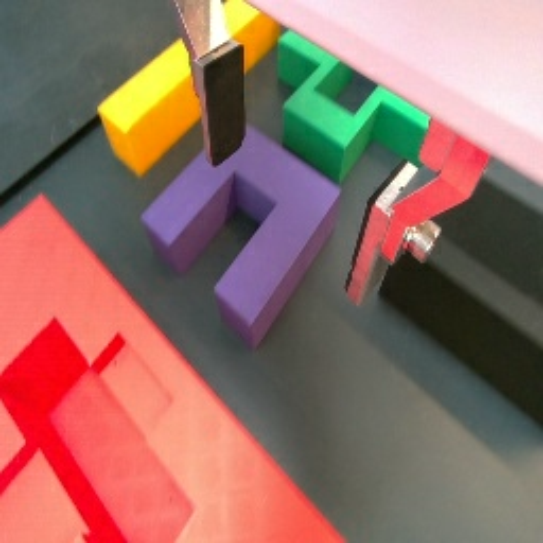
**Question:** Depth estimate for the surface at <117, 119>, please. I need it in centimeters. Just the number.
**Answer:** 25.7

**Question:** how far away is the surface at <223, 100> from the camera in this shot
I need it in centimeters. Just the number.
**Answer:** 16.5

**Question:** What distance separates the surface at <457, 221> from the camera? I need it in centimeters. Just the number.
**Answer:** 23.7

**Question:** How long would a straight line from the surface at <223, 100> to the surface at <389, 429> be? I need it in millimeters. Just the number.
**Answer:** 167

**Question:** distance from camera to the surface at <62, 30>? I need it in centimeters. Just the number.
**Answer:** 28.7

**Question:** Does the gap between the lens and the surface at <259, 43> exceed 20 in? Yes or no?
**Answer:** No

